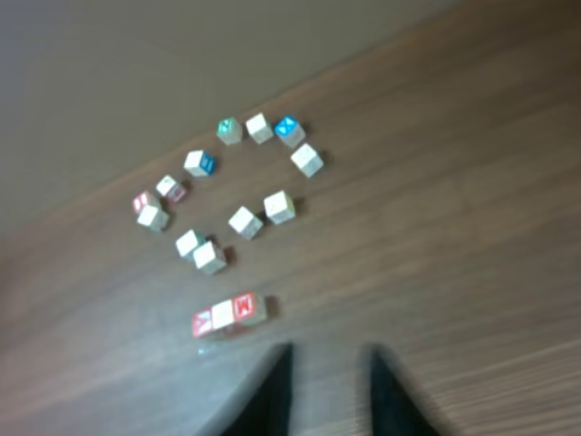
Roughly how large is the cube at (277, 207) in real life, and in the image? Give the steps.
Actual size ≈ 3.9 cm
Edges: (266, 213), (292, 201)
Apparent size = √((292 − 266)² + (213 − 201)²) = 29 px
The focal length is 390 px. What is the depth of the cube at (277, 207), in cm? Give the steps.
Depth = focal length × actual size ÷ apparent size = 390 × 3.9 ÷ 29 = 52.4 cm
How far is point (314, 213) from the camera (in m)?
0.542
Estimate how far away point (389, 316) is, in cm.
44.5
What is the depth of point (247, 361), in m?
0.481
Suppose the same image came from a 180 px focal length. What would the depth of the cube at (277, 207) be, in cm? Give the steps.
Depth = focal length × actual size ÷ apparent size = 180 × 3.9 ÷ 29 = 24.2 cm
